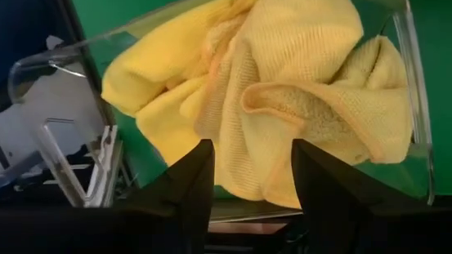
Is the yellow towels at (297,74) less than 7 centimetres from where the fingers end? Answer: Yes
